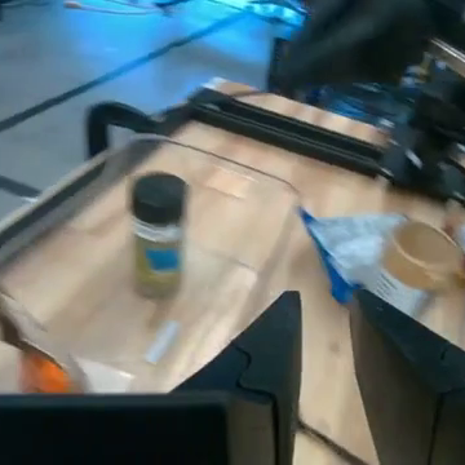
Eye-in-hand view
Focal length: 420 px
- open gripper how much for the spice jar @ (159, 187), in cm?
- The spice jar @ (159, 187): about 3.7 centimetres.
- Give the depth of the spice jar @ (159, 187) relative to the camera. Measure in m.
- Depth: 0.327 metres.
